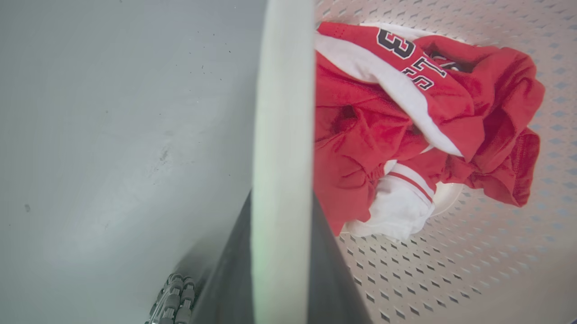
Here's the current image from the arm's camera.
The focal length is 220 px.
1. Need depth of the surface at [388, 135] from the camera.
~17.1 centimeters
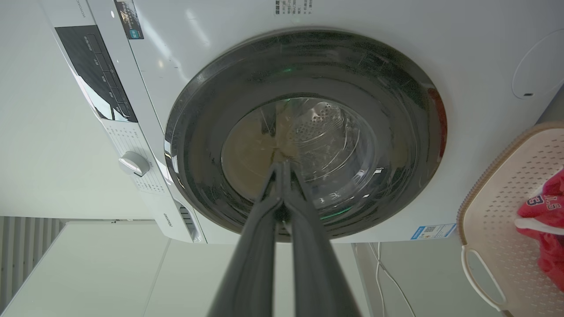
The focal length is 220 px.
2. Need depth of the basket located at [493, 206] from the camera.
~42.1 centimeters
